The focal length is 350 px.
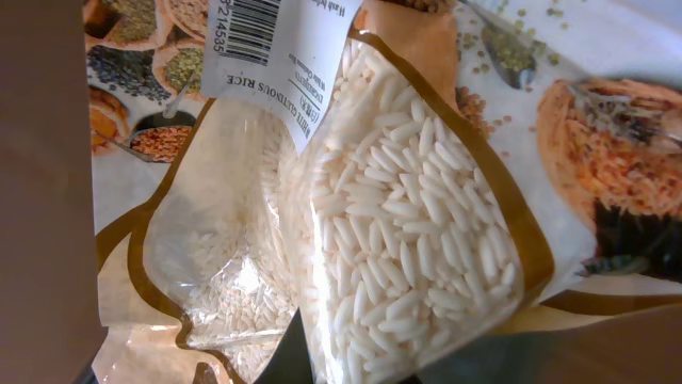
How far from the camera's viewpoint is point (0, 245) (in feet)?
0.866

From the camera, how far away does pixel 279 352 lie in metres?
0.066

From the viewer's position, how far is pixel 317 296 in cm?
6.6
